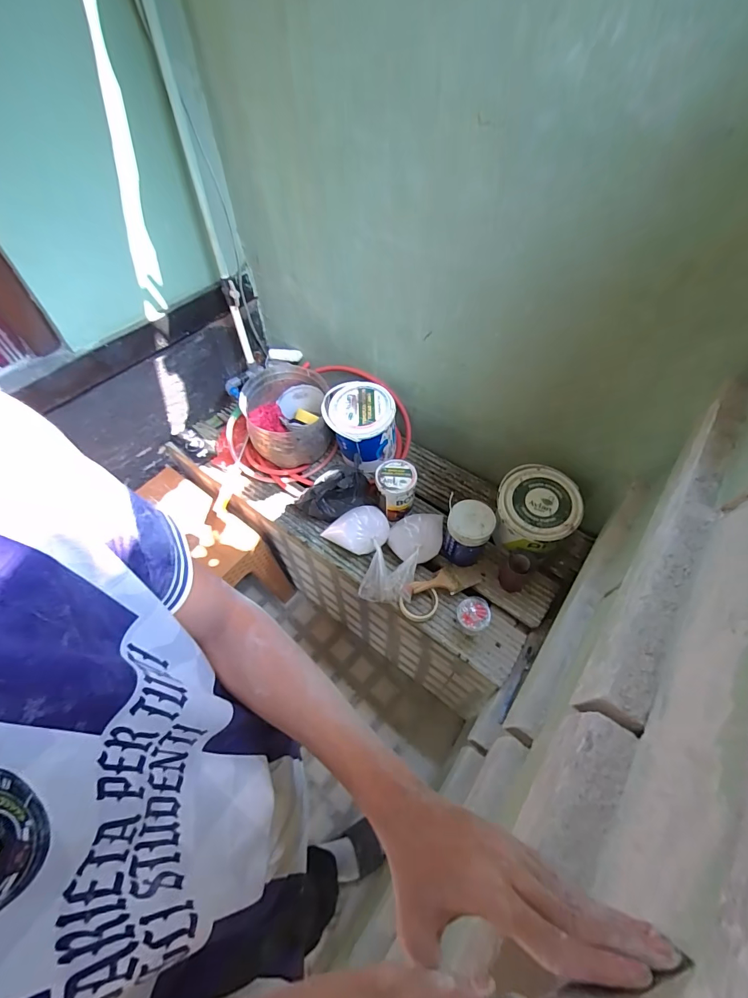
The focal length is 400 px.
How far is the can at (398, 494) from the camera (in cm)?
112.3
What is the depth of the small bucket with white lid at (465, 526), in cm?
103.4
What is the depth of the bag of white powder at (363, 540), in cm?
103.8
